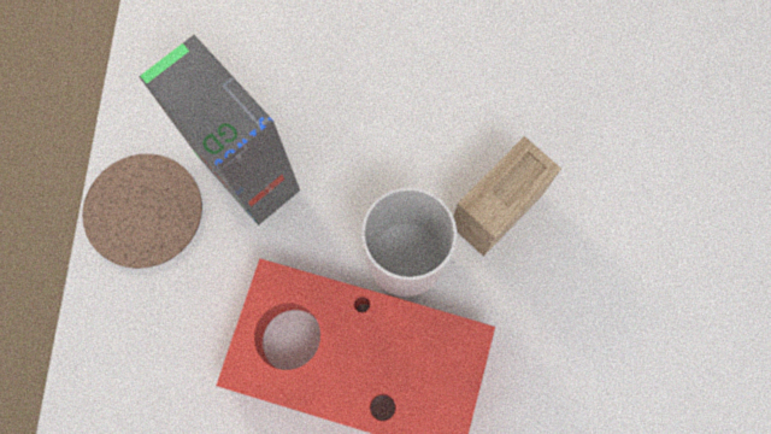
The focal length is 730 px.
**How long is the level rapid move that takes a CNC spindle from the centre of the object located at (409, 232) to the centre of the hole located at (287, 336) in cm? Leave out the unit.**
11

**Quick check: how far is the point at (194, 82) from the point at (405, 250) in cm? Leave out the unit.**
21

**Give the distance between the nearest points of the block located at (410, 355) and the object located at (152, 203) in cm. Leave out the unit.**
7

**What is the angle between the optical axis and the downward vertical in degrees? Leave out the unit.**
15

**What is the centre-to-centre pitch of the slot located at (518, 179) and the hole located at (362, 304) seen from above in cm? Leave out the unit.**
14

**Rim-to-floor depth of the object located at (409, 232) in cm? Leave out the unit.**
8

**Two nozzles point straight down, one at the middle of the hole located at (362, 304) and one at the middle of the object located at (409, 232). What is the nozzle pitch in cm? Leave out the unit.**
5

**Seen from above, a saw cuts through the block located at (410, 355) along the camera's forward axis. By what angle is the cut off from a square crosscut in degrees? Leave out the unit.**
16

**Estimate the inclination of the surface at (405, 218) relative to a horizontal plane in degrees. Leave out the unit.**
87

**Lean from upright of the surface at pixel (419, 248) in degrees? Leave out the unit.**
90

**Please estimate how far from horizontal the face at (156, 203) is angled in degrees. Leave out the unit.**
0

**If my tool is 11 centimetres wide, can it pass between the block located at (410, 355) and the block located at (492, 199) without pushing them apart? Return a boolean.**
False

